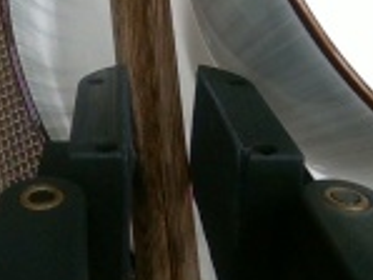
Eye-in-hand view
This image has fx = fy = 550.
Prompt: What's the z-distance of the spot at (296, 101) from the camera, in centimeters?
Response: Its depth is about 9.8 cm.

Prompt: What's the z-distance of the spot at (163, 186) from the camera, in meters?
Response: Approximately 0.097 m.

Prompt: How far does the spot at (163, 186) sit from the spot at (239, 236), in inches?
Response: 0.9 in or so.

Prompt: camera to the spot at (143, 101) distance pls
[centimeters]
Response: Somewhere near 9.8 cm.

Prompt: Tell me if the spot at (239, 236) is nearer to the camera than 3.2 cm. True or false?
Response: False.

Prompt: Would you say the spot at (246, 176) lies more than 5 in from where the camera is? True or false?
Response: False.

